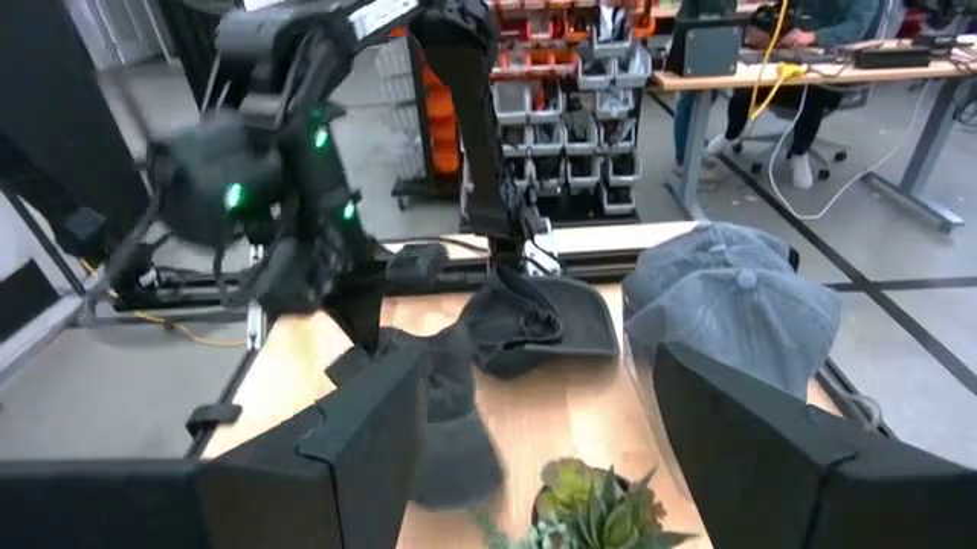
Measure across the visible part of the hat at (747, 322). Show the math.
Physical span ≈ 15.7 cm
Edge pixels: (656, 299), (831, 344)
Span in the image = √((831 − 656)² + (344 − 299)²) = 181 px
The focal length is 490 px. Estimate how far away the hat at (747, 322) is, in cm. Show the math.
Depth = focal length × physical span / span in the image = 490 × 15.7 / 181 = 42.5 cm
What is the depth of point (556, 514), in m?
0.392
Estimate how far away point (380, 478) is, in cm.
7.5
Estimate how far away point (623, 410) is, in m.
0.572
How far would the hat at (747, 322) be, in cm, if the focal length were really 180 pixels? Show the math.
Depth = focal length × physical span / span in the image = 180 × 15.7 / 181 = 15.6 cm
